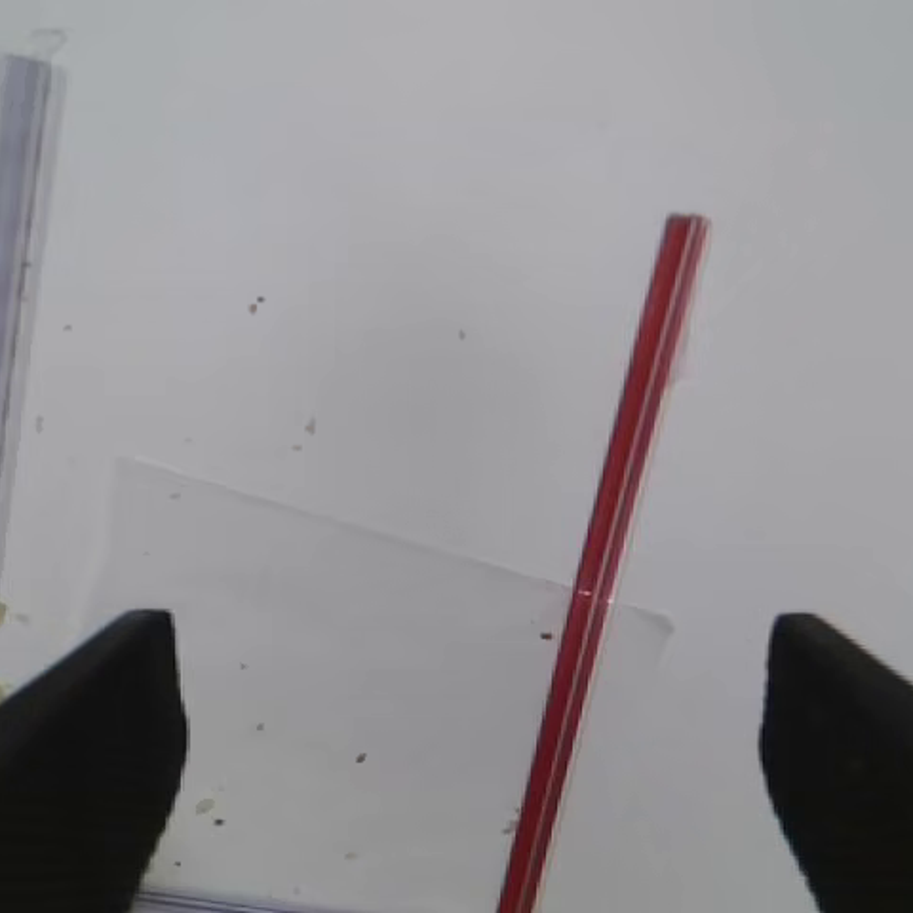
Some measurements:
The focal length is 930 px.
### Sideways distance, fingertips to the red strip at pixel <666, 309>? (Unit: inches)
right by 2.0 in

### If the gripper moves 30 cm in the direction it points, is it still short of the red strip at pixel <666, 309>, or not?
no

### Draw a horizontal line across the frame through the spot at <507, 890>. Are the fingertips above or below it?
above

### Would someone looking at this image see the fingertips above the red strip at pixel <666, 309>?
no

